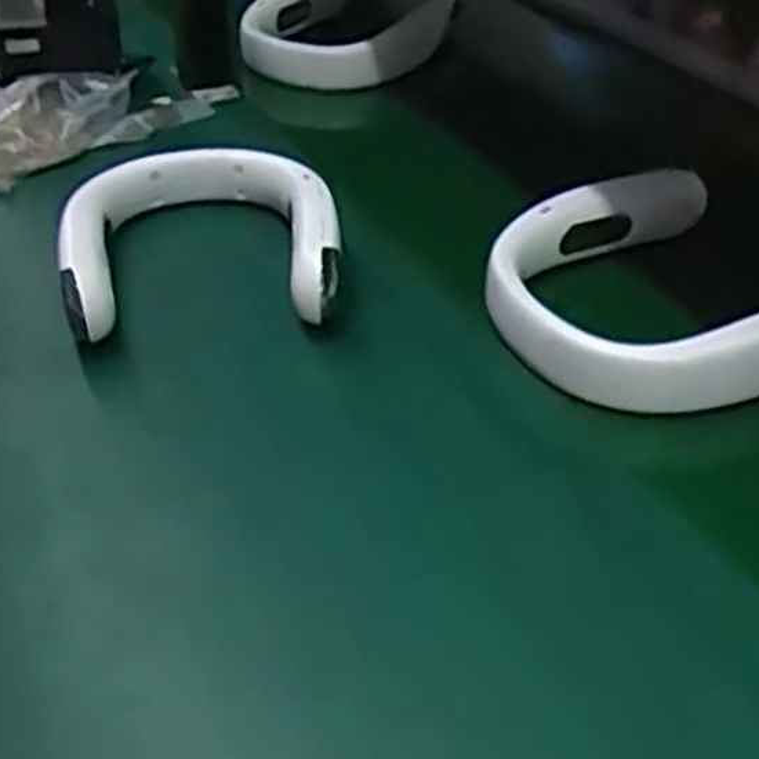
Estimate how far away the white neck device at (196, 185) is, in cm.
69.0
